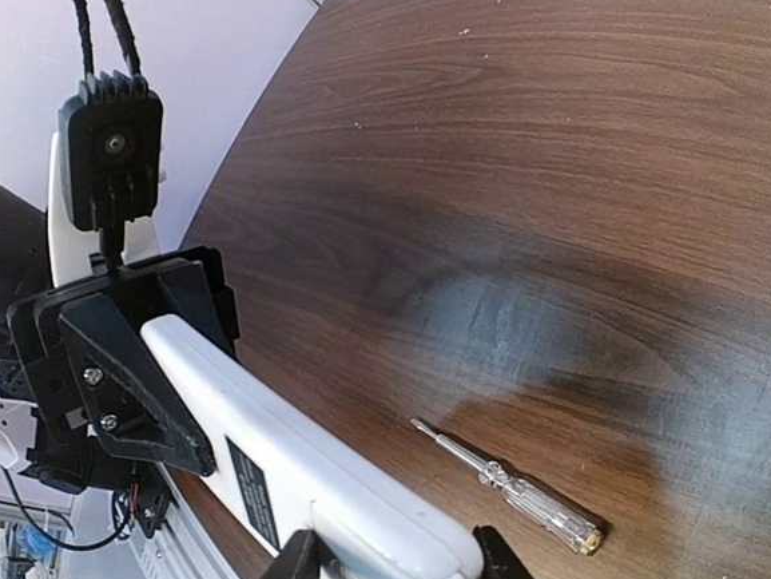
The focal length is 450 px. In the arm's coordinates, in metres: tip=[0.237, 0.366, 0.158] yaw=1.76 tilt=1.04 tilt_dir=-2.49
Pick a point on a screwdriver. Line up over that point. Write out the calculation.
Screwdriver: pixel (569, 524)
Where the gripper would land: (394, 550)
Gap right in the image ≈ 0.000 m
Gap up in the image ≈ -0.002 m
Image right, in the arm's axes = (cos(yaw), sin(yaw)) = (cos(1.76), sin(1.76)) = (-0.188, 0.982)
Image up, in the arm's axes = (-sin(yaw), cos(yaw)) = (-0.982, -0.188)
Move = gap right * image right + gap up * image up = 0.000 * (-0.188, 0.982) + (-0.002) * (-0.982, -0.188) = (0.002, 0.000) m
New position = tip + move = (0.237, 0.366) + (0.002, 0.000) = (0.239, 0.366) m
Distance to move = sqrt(0.002^2 + 0.000^2) = 0.002 m
Lined up already (within 0.02 m)? 0.002 < 0.02, so yes
